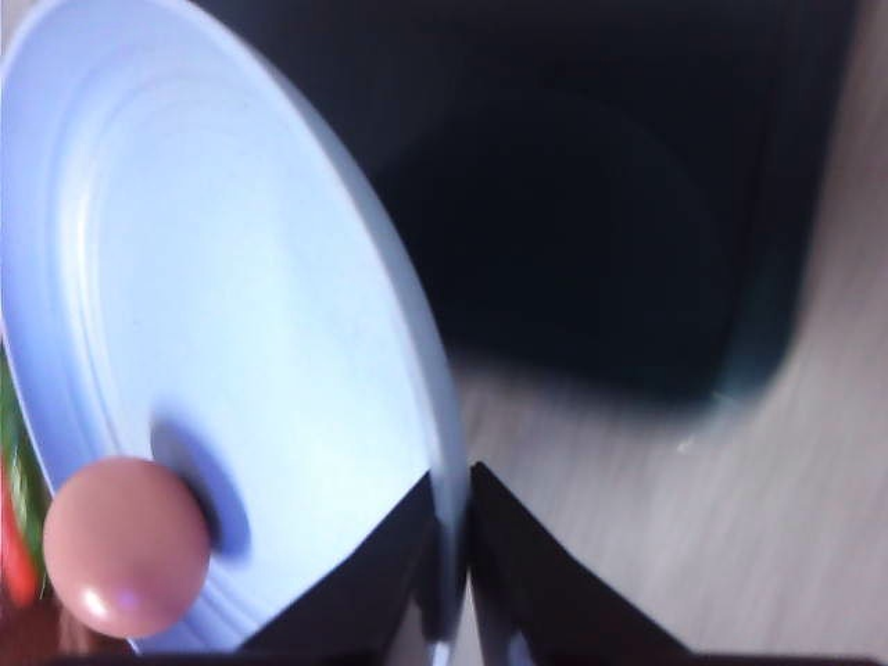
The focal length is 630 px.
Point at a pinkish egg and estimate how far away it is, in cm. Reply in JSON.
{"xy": [125, 530], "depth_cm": 17.2}
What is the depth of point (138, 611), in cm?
16.8
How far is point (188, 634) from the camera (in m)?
0.194
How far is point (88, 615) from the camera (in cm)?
16.6
